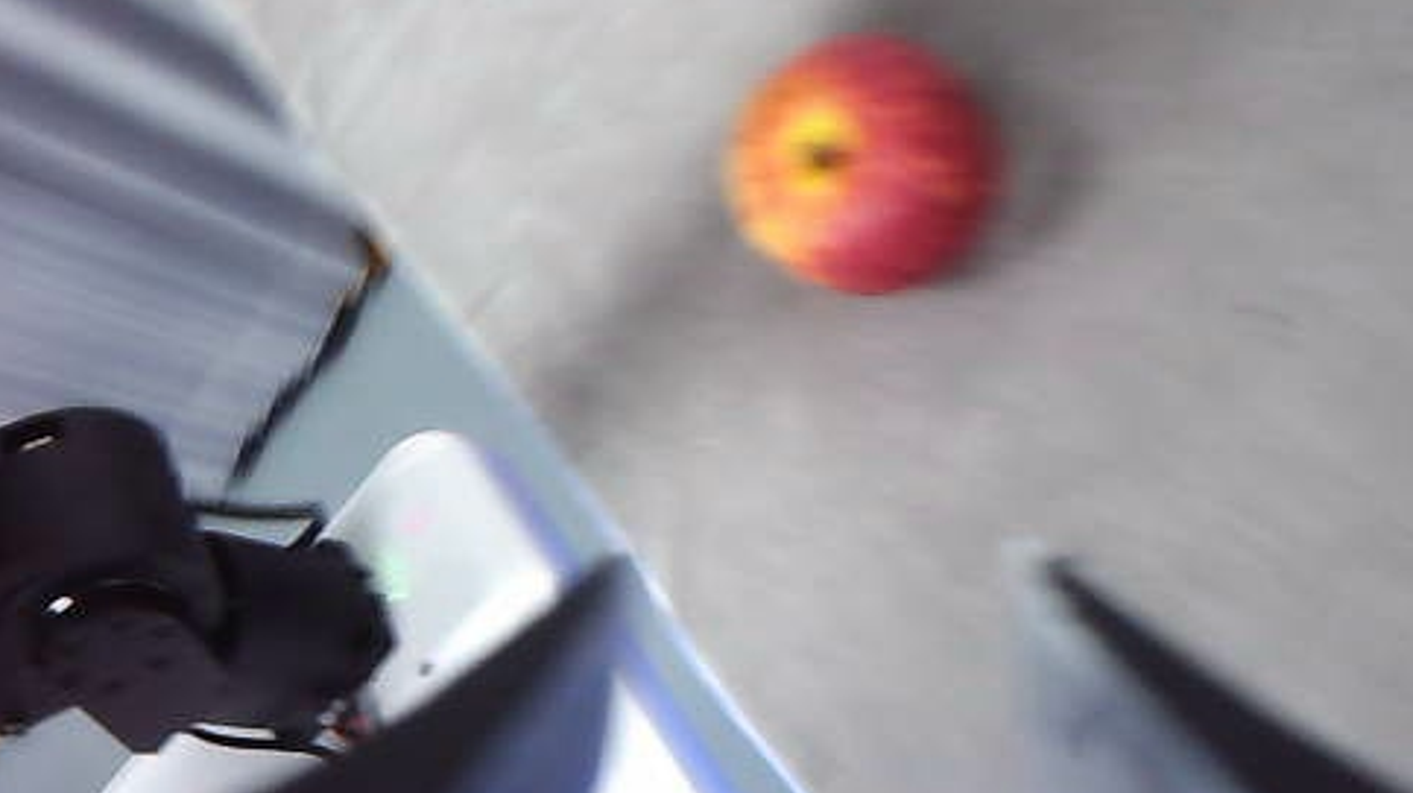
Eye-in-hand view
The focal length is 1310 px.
### Would you mind estimating how wide the apple at (x=864, y=162) is? A rough figure will do.
8 cm

### how far away is the apple at (x=864, y=162) from the camera in this shot
A rough figure will do.
35 cm

